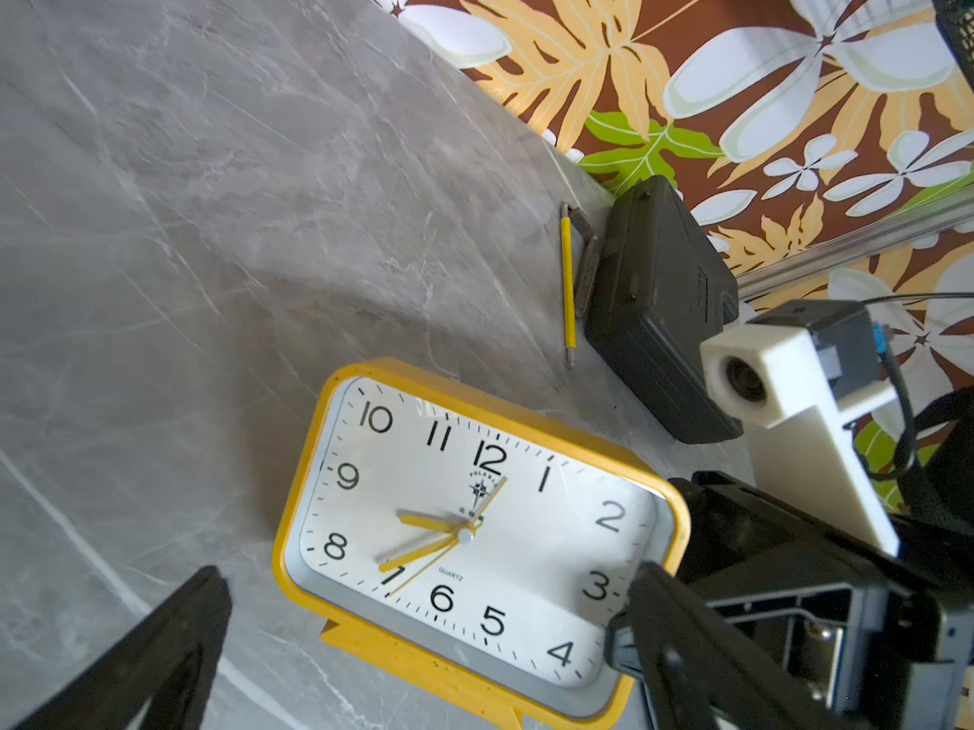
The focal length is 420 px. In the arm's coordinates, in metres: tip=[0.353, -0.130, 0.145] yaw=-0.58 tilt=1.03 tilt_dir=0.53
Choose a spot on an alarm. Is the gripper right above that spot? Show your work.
Alarm: pixel (473, 525)
Where the gripper would land: (291, 574)
Error right in the picture ~ 0.052 m
Error up in the picture ~ 0.015 m
Picture right, in the arm's axes = (cos(yaw), sin(yaw)) = (cos(-0.58), sin(-0.58)) = (0.836, -0.548)
Picture up, in the arm's axes = (-sin(yaw), cos(yaw)) = (0.548, 0.836)
Move = error right * picture right + error up * picture up = 0.052 * (0.836, -0.548) + 0.015 * (0.548, 0.836) = (0.052, -0.016) m
Target = tip + move = (0.353, -0.130) + (0.052, -0.016) = (0.405, -0.146) m
Distance to move = sqrt(0.052**2 + (-0.016)**2) = 0.054 m
Lined up (within 0.02 m)? 0.054 >= 0.02, so no
